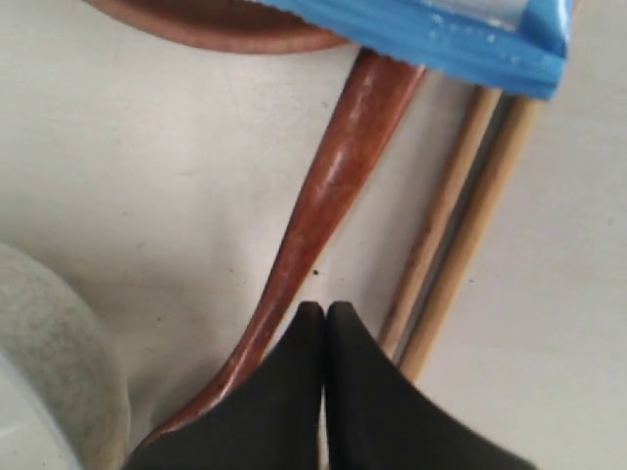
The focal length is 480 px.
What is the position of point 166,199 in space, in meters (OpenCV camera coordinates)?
(-0.042, -0.005, 0.139)

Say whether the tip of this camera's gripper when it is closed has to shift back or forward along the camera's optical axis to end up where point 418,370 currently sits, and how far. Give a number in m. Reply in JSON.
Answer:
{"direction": "forward", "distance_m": 0.021}

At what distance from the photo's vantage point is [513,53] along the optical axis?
0.062 m

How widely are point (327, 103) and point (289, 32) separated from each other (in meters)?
0.026

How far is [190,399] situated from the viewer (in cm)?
16.0

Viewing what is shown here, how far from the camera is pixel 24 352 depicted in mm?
109

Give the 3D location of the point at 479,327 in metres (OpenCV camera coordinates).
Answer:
(0.046, 0.031, 0.135)

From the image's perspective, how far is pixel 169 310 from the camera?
15.1 centimetres

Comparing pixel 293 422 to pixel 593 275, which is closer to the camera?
pixel 293 422

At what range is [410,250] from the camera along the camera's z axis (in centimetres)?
13.1

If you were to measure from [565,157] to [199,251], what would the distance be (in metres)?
0.101

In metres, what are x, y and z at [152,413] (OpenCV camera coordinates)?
(-0.054, 0.067, 0.165)

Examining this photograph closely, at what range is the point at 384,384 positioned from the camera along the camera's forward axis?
3.13 inches

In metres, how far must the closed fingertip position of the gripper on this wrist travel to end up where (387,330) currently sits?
0.028

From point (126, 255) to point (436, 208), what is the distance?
0.303ft

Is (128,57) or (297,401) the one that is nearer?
(297,401)

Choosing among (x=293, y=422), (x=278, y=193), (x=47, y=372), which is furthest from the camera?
(x=278, y=193)

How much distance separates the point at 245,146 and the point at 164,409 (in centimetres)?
9.6

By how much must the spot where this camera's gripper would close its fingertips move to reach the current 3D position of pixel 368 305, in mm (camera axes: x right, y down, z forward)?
(15, -8, 19)

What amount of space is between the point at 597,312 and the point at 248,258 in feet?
0.312

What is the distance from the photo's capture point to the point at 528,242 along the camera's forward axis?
4.94 inches

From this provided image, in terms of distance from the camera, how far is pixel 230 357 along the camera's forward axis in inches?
5.81

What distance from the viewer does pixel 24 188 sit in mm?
146

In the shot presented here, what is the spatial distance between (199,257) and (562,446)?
0.120 meters

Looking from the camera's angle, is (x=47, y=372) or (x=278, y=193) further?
(x=278, y=193)

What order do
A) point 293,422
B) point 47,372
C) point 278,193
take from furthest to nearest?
point 278,193
point 47,372
point 293,422

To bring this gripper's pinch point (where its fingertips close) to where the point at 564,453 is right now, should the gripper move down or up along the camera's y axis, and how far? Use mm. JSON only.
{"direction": "down", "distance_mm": 36}
